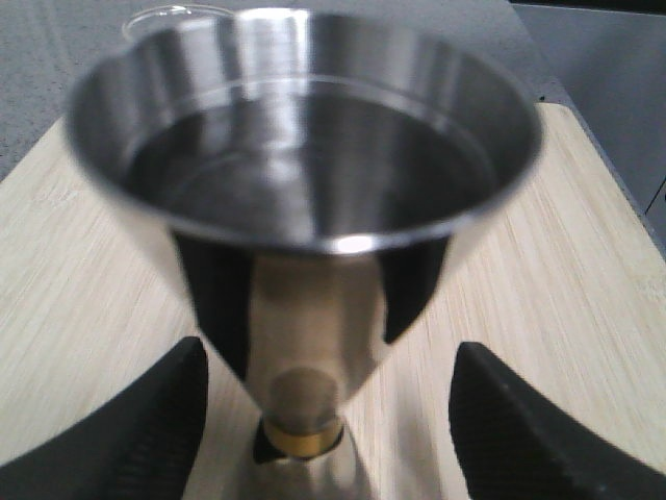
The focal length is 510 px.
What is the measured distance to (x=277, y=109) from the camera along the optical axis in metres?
0.109

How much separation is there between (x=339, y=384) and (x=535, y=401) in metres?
0.033

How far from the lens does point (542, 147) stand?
0.276 m

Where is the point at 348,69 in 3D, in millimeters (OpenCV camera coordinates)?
(3, -33, 107)

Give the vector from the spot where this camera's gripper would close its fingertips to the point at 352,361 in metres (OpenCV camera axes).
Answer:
(0.003, -0.012, -0.034)

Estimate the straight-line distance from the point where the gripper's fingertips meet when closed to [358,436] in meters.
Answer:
0.044

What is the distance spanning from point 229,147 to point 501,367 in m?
0.070

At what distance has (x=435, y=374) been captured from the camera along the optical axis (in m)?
0.167

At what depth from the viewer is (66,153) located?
9.73 inches

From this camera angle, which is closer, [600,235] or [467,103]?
[467,103]

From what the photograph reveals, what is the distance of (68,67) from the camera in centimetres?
34.1

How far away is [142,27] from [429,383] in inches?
14.27

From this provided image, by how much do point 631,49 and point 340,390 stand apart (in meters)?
0.838

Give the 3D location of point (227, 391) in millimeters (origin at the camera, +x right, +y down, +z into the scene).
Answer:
(-33, 50, 158)

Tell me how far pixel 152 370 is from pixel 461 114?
7.6 cm

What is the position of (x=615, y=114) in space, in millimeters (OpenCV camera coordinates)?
(445, -182, 818)

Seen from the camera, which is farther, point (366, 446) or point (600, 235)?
point (600, 235)

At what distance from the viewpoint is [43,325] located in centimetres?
17.2

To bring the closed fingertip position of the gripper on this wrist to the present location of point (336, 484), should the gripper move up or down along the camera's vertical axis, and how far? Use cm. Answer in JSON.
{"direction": "down", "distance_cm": 3.6}

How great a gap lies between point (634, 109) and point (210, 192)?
88.1 cm

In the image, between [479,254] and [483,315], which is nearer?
[483,315]

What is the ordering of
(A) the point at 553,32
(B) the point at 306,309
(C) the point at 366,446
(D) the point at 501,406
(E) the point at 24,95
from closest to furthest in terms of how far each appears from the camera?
1. (B) the point at 306,309
2. (D) the point at 501,406
3. (C) the point at 366,446
4. (E) the point at 24,95
5. (A) the point at 553,32

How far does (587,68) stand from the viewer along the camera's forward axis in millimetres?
772

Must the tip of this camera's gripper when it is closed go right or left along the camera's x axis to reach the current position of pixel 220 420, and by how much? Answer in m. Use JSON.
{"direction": "left", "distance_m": 0.033}

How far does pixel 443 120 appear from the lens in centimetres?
10.3

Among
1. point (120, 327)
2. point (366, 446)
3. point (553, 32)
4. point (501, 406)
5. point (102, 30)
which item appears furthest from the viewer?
point (553, 32)

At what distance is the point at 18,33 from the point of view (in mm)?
380
